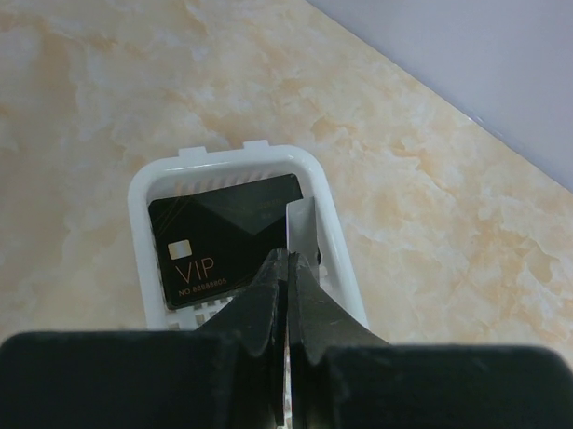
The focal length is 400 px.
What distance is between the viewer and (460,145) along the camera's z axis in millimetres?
322

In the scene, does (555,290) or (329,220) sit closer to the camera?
(329,220)

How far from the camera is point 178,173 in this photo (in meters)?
0.21

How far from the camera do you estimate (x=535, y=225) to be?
32.4cm

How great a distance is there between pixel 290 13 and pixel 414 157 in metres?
0.14

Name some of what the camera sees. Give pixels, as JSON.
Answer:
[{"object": "thin credit card", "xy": [300, 232]}]

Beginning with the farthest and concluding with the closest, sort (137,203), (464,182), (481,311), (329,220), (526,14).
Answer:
(464,182)
(481,311)
(526,14)
(329,220)
(137,203)

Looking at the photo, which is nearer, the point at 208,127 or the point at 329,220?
the point at 329,220

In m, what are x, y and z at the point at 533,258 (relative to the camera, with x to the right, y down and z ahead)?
(0.194, 0.035, 0.315)

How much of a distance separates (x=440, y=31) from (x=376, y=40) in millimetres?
50

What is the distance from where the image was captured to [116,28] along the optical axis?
25.8 cm

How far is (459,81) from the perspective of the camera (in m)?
0.31

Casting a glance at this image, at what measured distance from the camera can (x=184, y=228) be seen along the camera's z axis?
0.696 ft

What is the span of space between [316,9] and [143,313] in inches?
10.01

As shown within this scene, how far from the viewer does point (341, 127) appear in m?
0.29

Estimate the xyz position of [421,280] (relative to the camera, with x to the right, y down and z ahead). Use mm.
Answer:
(94, 46, 279)

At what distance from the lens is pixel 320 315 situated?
0.09 meters

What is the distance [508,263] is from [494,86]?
136mm
